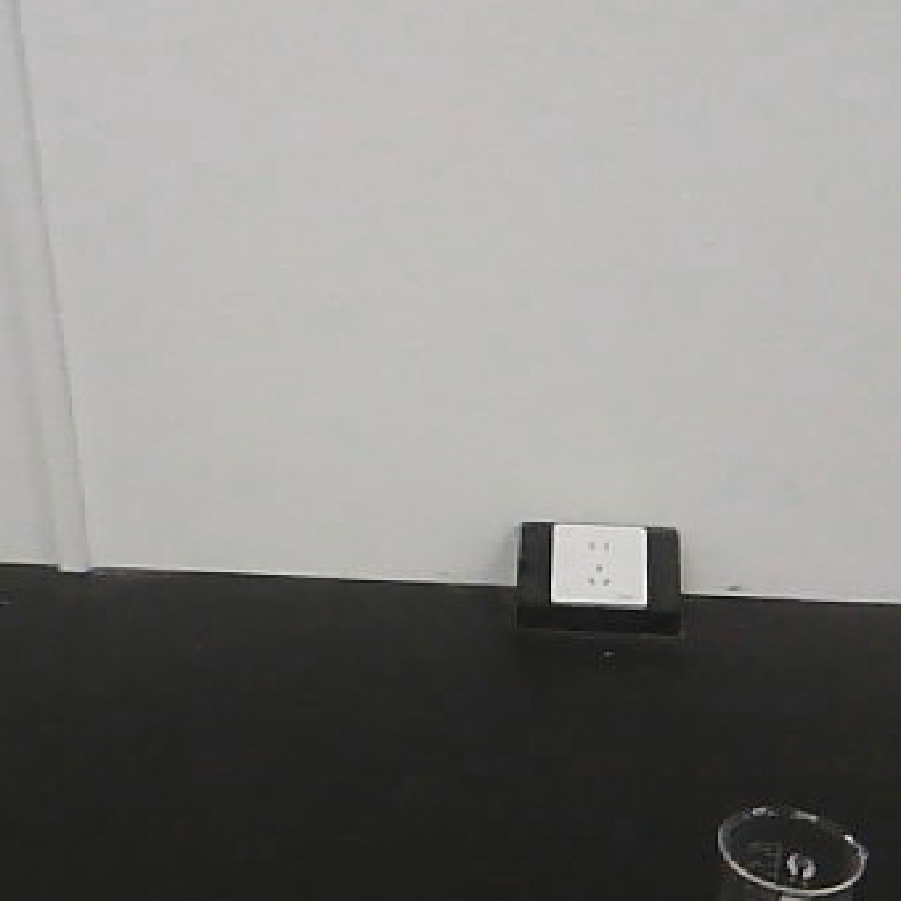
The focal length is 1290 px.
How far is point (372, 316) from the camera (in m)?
1.137
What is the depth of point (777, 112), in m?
1.049
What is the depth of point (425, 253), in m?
1.108
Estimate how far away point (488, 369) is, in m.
1.150
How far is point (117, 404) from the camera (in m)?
1.185
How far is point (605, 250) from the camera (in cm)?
109.8
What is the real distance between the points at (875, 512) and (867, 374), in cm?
13.0
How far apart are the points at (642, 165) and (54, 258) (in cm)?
51.9
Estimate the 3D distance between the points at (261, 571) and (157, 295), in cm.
27.3
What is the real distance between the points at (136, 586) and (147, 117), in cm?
43.2
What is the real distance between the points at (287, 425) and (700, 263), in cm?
39.4
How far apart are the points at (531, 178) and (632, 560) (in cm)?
34.0
